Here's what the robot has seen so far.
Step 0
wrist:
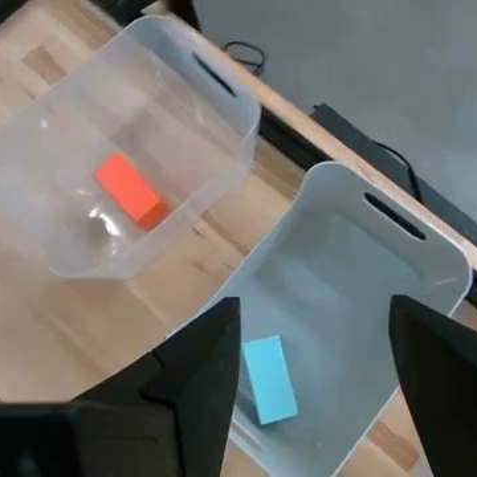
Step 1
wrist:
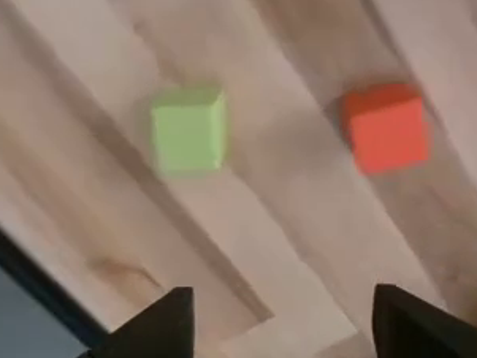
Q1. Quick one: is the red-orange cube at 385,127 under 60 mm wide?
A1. Yes

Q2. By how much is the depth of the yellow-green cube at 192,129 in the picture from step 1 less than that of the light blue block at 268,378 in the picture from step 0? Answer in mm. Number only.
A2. 105

